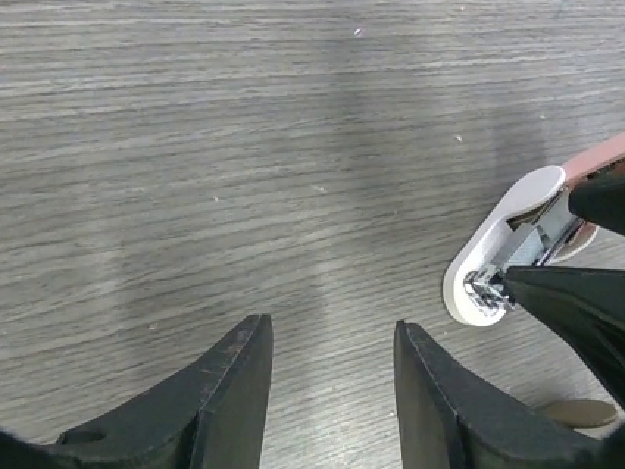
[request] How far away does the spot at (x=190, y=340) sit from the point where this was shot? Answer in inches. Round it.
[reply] 7 inches
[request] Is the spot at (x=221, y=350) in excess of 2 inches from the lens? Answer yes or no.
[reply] yes
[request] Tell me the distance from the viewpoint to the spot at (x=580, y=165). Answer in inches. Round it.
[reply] 8 inches
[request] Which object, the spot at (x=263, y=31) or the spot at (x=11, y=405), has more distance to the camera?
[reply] the spot at (x=263, y=31)
